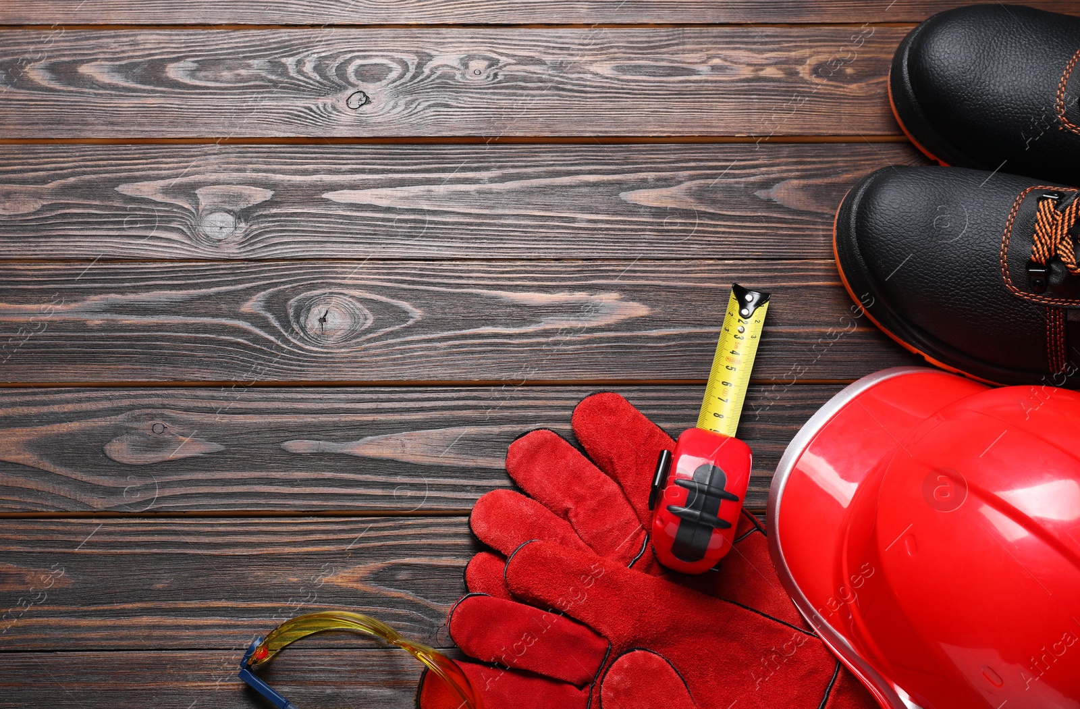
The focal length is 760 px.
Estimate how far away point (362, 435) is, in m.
0.459
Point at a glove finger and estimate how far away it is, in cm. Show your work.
Pixel: (595, 591)
Edge pixels: (507, 565), (688, 611)
Apparent size = √((688 − 507)² + (611 − 565)²) = 187 px
Real size ≈ 10.3 cm
Distance = focal length × real size ÷ apparent size = 760 × 10.3 ÷ 187 = 41.9 cm
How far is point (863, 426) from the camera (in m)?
0.419
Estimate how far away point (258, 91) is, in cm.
48.2
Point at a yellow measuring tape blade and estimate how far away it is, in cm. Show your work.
Pixel: (734, 361)
Edge pixels: (715, 433), (750, 291)
Apparent size = √((750 − 715)² + (433 − 291)²) = 146 px
Real size ≈ 8.8 cm
Distance = focal length × real size ÷ apparent size = 760 × 8.8 ÷ 146 = 45.8 cm
